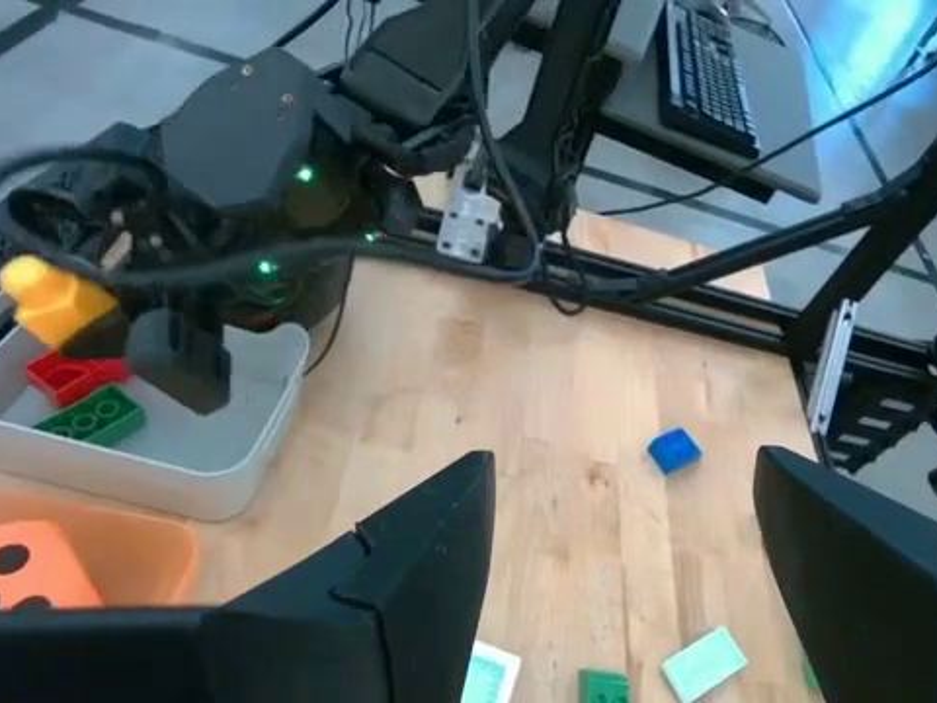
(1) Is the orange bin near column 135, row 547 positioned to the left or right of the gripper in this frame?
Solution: left
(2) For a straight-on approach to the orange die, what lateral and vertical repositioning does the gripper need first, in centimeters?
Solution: 29.2 cm to the left and 15.2 cm down
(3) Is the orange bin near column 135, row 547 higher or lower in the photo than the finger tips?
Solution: lower
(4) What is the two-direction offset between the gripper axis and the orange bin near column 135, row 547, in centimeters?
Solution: 26.7 cm to the left and 18.0 cm down
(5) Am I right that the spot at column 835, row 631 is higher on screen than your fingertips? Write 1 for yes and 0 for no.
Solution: 0
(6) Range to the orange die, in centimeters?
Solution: approx. 31.7 cm
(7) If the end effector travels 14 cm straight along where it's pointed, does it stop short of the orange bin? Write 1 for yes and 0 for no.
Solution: 1
